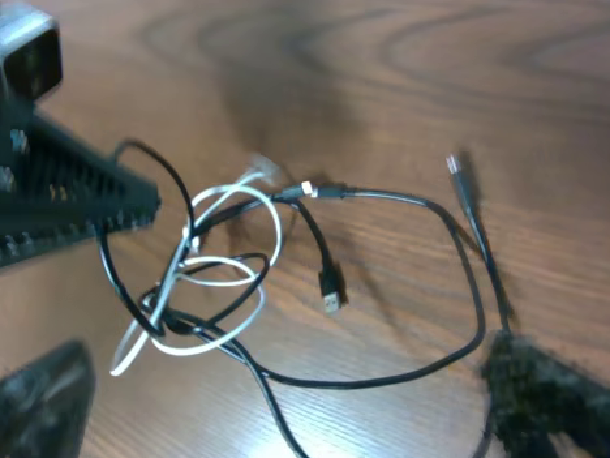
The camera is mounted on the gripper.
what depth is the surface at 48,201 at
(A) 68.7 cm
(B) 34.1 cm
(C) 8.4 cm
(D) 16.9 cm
D
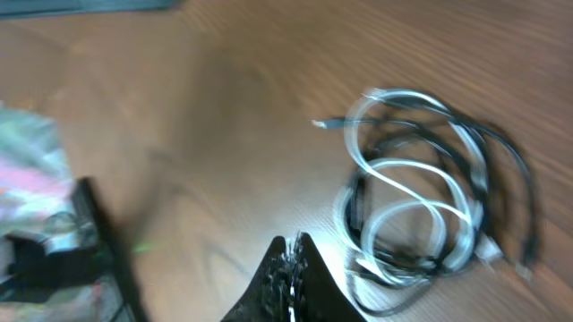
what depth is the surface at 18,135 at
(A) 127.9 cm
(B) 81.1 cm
B
